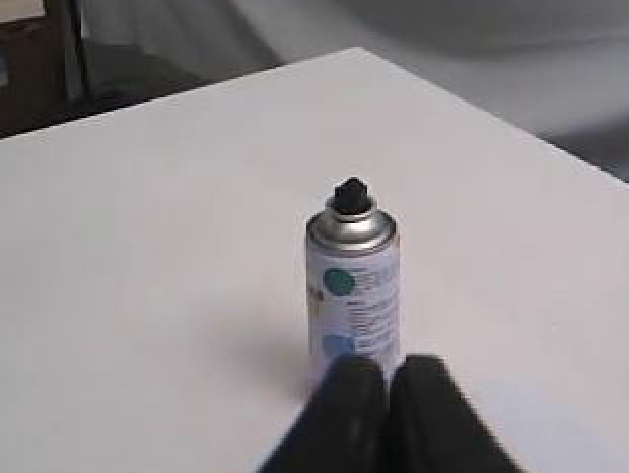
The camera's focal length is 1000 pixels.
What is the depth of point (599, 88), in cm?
121.5
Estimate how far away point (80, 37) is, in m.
2.41
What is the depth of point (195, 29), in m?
1.91
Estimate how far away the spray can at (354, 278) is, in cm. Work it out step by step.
Real size ≈ 5.6 cm
Edges: (306, 281), (398, 277)
Size in the image = √((398 - 306)² + (281 - 277)²) = 92 px
Distance from the camera = focal length · real size / size in the image = 1000 · 5.6 / 92 = 60.9 cm
